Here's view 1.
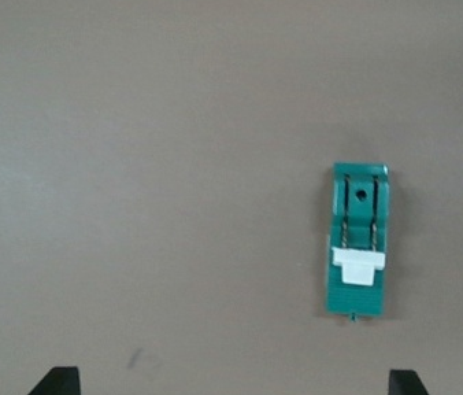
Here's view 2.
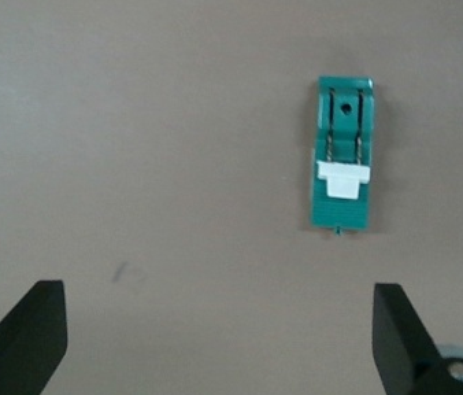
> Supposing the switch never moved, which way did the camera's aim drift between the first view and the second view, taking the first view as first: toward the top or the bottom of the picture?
The bottom.
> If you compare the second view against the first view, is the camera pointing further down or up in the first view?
Up.
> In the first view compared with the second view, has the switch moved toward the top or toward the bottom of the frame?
Toward the bottom.
